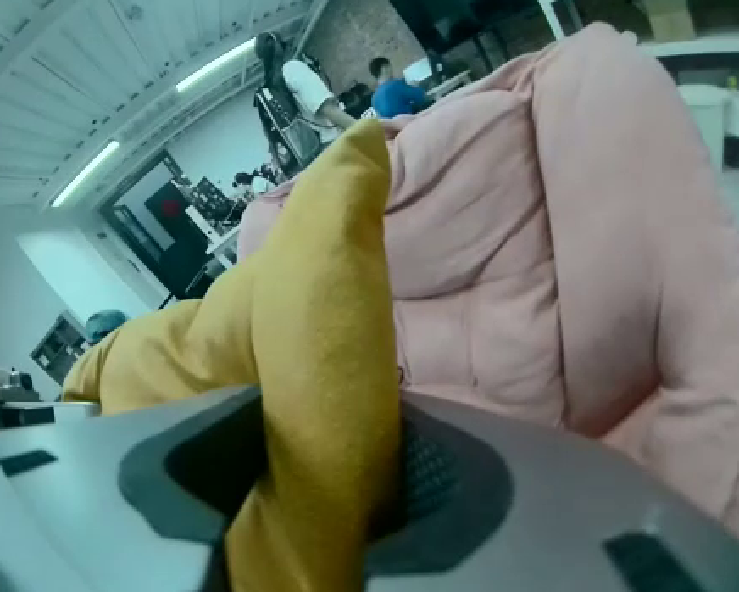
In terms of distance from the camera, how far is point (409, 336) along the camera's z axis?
14.82 inches

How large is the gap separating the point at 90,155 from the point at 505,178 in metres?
4.12

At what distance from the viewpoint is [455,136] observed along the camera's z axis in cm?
24.5

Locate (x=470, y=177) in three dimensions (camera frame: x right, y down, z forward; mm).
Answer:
(112, -123, 253)

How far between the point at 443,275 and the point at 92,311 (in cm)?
378.5

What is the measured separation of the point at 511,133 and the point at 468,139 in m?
0.05

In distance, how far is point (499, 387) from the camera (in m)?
0.29

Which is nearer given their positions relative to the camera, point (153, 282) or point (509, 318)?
point (509, 318)

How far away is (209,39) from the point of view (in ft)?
5.87

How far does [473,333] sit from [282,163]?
4.373ft

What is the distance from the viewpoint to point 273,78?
0.93 meters

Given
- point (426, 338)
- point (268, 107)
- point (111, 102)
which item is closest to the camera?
point (426, 338)

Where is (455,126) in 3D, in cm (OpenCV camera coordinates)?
(10.1, -18.1, 24.3)

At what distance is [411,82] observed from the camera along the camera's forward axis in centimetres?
212.5

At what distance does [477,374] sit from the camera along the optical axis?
0.31 m

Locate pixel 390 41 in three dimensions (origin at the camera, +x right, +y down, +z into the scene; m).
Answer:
(0.399, -2.954, 2.185)

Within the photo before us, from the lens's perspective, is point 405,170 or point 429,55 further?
point 429,55

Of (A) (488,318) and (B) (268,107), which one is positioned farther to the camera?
(B) (268,107)

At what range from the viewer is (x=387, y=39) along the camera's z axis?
2.19 metres

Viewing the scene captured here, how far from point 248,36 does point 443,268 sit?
4.12 metres

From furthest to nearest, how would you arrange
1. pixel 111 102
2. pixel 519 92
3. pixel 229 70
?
1. pixel 229 70
2. pixel 111 102
3. pixel 519 92

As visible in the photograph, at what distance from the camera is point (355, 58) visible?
8.896ft

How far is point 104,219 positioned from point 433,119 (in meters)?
5.94
